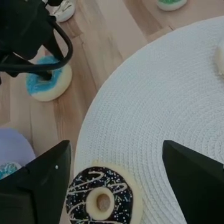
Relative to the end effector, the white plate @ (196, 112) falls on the right.
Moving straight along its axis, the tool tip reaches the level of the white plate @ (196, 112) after 12.1 centimeters.
